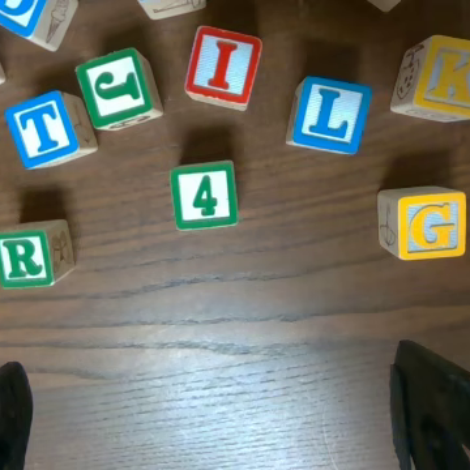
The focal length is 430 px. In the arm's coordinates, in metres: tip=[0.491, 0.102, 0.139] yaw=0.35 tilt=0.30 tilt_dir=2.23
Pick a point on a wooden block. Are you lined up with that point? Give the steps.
Wooden block: pixel (421, 210)
Spot straight below the gripper: (223, 259)
Offset right in the image ≈ 0.090 m
Offset up in the image ≈ 0.032 m
Image right, in the arm's axes = (cos(yaw), sin(yaw)) = (cos(0.35), sin(0.35)) = (0.939, 0.343)
Image up, in the arm's axes = (-sin(yaw), cos(yaw)) = (-0.343, 0.939)
Move = offset right × image right + offset up × image up = 0.090 × (0.939, 0.343) + 0.032 × (-0.343, 0.939) = (0.074, 0.061) m
Goal = tip + move = (0.491, 0.102) + (0.074, 0.061) = (0.565, 0.163) m
Distance to move = √(0.074² + 0.061²) = 0.096 m
Lined up (within 0.02 m)? 0.096 ≥ 0.02, so no
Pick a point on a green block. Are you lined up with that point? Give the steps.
Green block: pixel (204, 188)
Spot straight below the gripper: (223, 259)
Offset right in the image ≈ -0.009 m
Offset up in the image ≈ 0.040 m
Image right, in the arm's axes = (cos(yaw), sin(yaw)) = (cos(0.35), sin(0.35)) = (0.939, 0.343)
Image up, in the arm's axes = (-sin(yaw), cos(yaw)) = (-0.343, 0.939)
Move = offset right × image right + offset up × image up = -0.009 × (0.939, 0.343) + 0.040 × (-0.343, 0.939) = (-0.022, 0.034) m
Goal = tip + move = (0.491, 0.102) + (-0.022, 0.034) = (0.469, 0.136) m
Distance to move = √((-0.022)² + 0.034²) = 0.040 m
Lined up (within 0.02 m)? 0.040 ≥ 0.02, so no
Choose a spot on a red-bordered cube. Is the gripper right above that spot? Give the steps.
Red-bordered cube: pixel (226, 51)
Spot straight below the gripper: (223, 259)
Offset right in the image ≈ 0.001 m
Offset up in the image ≈ 0.101 m
Image right, in the arm's axes = (cos(yaw), sin(yaw)) = (cos(0.35), sin(0.35)) = (0.939, 0.343)
Image up, in the arm's axes = (-sin(yaw), cos(yaw)) = (-0.343, 0.939)
Move = offset right × image right + offset up × image up = 0.001 × (0.939, 0.343) + 0.101 × (-0.343, 0.939) = (-0.034, 0.095) m
Goal = tip + move = (0.491, 0.102) + (-0.034, 0.095) = (0.457, 0.197) m
Distance to move = √((-0.034)² + 0.095²) = 0.101 m
Lined up (within 0.02 m)? 0.101 ≥ 0.02, so no
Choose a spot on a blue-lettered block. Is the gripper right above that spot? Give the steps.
Blue-lettered block: pixel (328, 118)
Spot straight below the gripper: (223, 259)
Offset right in the image ≈ 0.047 m
Offset up in the image ≈ 0.072 m
Image right, in the arm's axes = (cos(yaw), sin(yaw)) = (cos(0.35), sin(0.35)) = (0.939, 0.343)
Image up, in the arm's axes = (-sin(yaw), cos(yaw)) = (-0.343, 0.939)
Move = offset right × image right + offset up × image up = 0.047 × (0.939, 0.343) + 0.072 × (-0.343, 0.939) = (0.019, 0.084) m
Goal = tip + move = (0.491, 0.102) + (0.019, 0.084) = (0.510, 0.186) m
Distance to move = √(0.019² + 0.084²) = 0.086 m
Lined up (within 0.02 m)? 0.086 ≥ 0.02, so no
